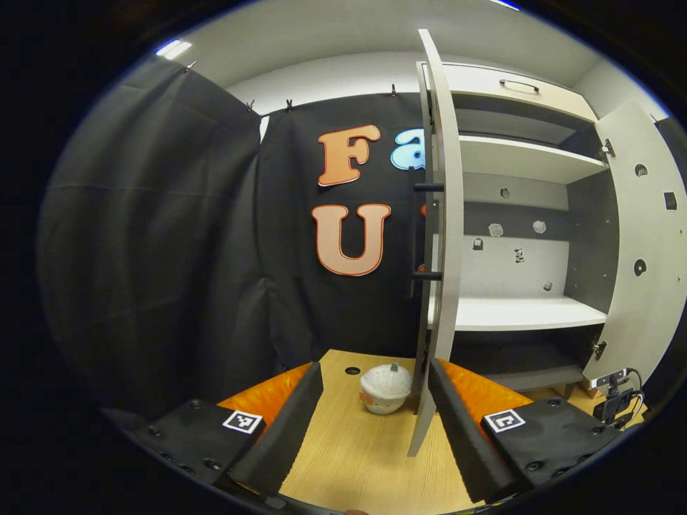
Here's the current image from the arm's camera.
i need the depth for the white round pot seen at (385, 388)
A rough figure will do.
Somewhere near 46 cm.
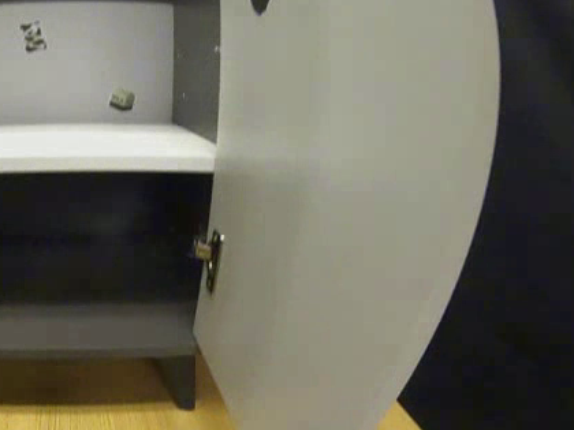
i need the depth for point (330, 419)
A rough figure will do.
Somewhere near 23 cm.
